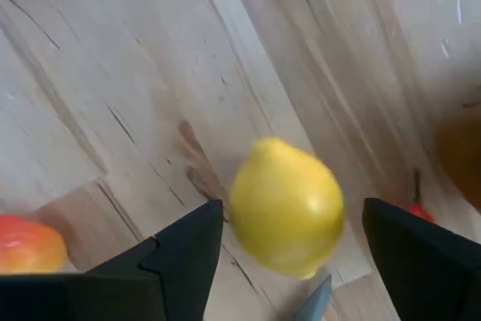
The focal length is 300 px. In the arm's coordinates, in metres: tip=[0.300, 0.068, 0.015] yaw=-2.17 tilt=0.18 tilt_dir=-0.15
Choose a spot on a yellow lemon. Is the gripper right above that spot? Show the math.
Yellow lemon: pixel (287, 217)
Going straight down, the gripper lands at: (299, 209)
Error right in the image ~ -0.005 m
Error up in the image ~ 0.002 m
Image right, in the arm's axes = (cos(yaw), sin(yaw)) = (cos(-2.17), sin(-2.17)) = (-0.564, -0.826)
Image up, in the arm's axes = (-sin(yaw), cos(yaw)) = (0.826, -0.564)
Move = error right * image right + error up * image up = -0.005 * (-0.564, -0.826) + 0.002 * (0.826, -0.564) = (0.004, 0.003) m
New position = tip + move = (0.300, 0.068) + (0.004, 0.003) = (0.304, 0.071) m
Distance to move = sqrt(0.004**2 + 0.003**2) = 0.005 m
Lined up (within 0.02 m)? 0.005 < 0.02, so yes
